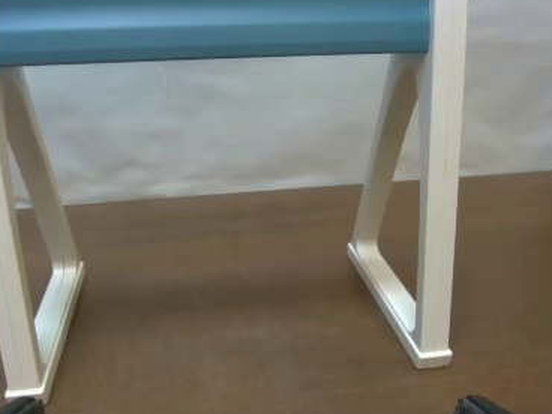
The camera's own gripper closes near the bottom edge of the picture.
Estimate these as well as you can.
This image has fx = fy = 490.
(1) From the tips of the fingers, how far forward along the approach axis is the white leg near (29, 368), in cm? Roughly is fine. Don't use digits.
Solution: seventeen centimetres
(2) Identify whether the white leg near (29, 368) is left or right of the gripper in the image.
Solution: left
